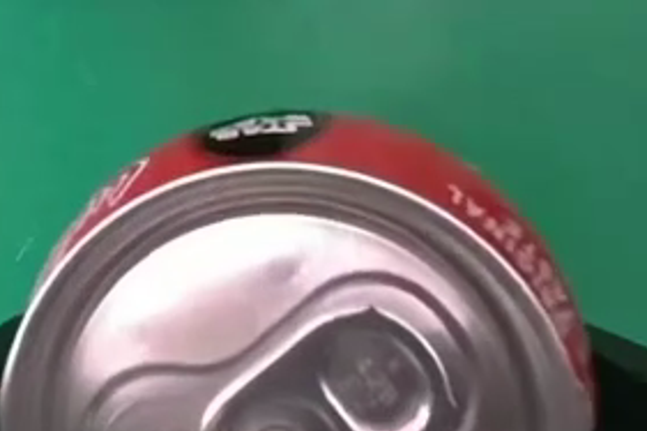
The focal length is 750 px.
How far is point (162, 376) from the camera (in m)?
0.074
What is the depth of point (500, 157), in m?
0.181
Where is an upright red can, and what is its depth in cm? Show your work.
Position in the image: (298, 379)
Edges: (5, 366), (592, 366)
Apparent size = 592 - 5 = 587 px
True size ≈ 5.9 cm
Distance = focal length * true size / apparent size = 750 * 5.9 / 587 = 7.5 cm
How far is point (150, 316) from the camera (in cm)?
7.4
